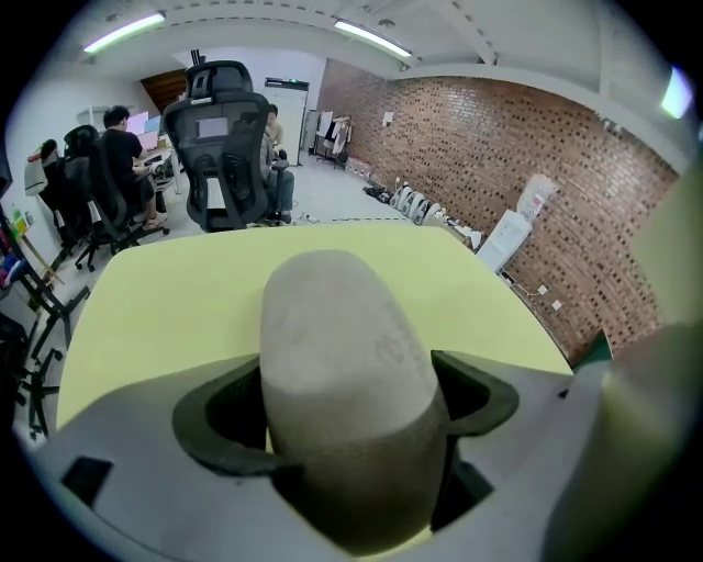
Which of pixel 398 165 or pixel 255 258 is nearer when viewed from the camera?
pixel 255 258

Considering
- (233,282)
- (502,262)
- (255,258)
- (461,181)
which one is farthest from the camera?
(461,181)

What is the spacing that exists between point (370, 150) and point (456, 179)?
2250 mm

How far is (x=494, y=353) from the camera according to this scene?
13.7 cm

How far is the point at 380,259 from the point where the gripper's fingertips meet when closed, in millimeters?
129

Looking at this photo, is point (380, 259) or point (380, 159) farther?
point (380, 159)

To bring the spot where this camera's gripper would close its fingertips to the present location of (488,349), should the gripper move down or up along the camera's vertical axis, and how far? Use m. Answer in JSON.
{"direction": "down", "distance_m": 0.026}

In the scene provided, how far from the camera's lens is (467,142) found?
64.68 inches

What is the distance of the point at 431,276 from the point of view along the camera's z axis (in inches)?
8.22

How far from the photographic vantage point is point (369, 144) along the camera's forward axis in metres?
3.257

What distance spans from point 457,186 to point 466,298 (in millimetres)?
2644

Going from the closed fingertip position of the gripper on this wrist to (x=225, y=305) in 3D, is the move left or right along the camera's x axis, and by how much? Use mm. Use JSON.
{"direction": "left", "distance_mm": 113}

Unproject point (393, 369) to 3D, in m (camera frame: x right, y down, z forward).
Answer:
(0.017, 0.038, 0.062)

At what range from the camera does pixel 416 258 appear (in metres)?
0.232

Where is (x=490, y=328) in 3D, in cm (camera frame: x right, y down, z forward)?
(16.9, 6.4, 16.2)

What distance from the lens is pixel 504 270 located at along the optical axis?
162.2 cm

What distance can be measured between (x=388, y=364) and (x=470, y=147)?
290.7cm

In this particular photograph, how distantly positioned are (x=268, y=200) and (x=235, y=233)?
953 millimetres

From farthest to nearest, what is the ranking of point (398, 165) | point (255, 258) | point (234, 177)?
point (398, 165) → point (234, 177) → point (255, 258)

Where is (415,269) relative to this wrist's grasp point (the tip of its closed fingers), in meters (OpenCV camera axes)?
(0.078, -0.063, 0.102)

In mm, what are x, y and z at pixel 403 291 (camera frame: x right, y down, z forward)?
(57, 16, 177)

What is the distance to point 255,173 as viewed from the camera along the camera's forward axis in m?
0.688

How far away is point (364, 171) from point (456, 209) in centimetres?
236.1

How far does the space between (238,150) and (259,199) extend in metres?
0.270

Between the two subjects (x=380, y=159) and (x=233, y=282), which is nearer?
(x=233, y=282)

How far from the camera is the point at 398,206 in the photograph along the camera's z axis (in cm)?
258.7

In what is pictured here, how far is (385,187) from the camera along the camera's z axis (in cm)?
320.5
